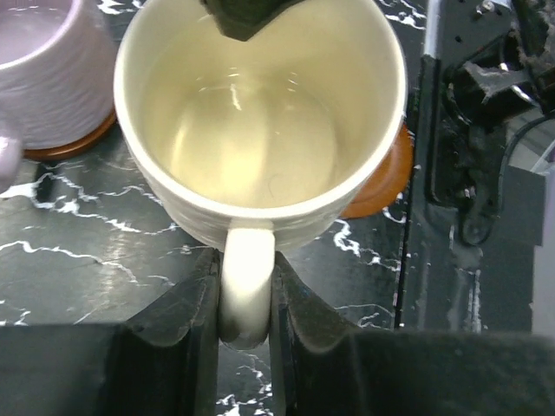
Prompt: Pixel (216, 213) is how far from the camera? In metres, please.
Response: Roughly 0.109 metres from the viewpoint.

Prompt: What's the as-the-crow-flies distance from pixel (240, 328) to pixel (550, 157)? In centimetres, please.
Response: Roughly 36.2 centimetres in a straight line.

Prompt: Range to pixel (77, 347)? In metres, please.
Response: Roughly 0.036 metres.

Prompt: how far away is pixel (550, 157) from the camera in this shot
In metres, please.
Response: Around 0.354 metres.

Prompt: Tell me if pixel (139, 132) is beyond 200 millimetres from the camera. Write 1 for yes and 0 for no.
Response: 0

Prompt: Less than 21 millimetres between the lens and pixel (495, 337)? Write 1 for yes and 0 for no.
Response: 0

